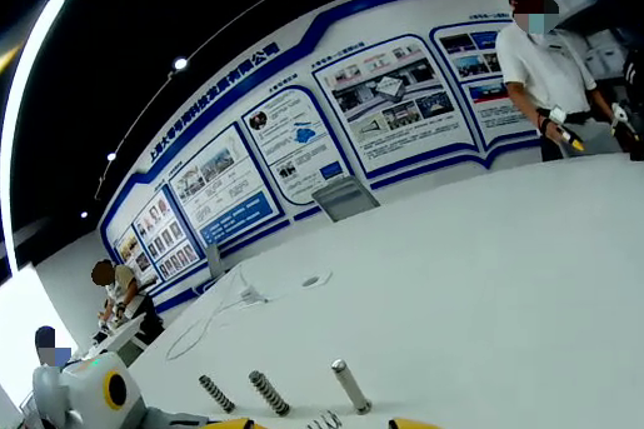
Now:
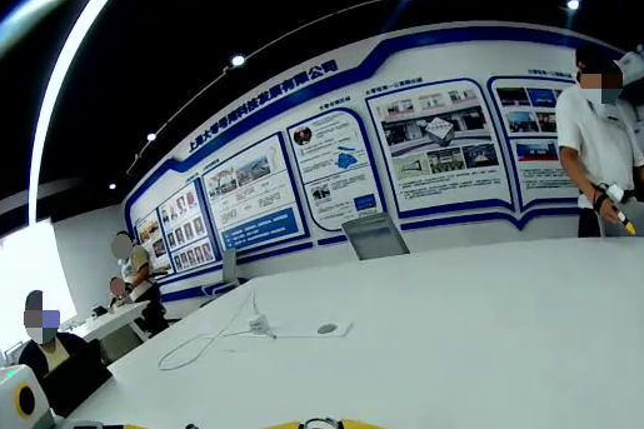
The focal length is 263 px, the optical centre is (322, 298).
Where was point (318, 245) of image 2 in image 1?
[294, 221]
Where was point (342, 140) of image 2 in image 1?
[296, 117]
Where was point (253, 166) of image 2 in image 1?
[216, 160]
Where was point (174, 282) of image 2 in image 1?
[164, 290]
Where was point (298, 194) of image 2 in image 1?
[265, 177]
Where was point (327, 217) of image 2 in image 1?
[297, 192]
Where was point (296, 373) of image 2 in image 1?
[289, 322]
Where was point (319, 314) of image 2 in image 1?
[301, 271]
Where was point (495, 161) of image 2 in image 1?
[451, 108]
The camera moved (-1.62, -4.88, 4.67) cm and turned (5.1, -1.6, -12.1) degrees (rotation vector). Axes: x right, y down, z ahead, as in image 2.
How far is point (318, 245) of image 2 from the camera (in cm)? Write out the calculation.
In image 1: (294, 221)
Lens distortion: small
With the camera's turn undone = (294, 221) rotated by (-5.1, 1.6, 12.1) degrees = (316, 243)
Shift in x = 316 − 318 = -2 px, too small to triangulate
Depth ≈ 242.9 cm
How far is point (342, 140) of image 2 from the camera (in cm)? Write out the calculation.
In image 1: (296, 117)
Lens distortion: too large to triangulate
Depth ≈ 192.0 cm
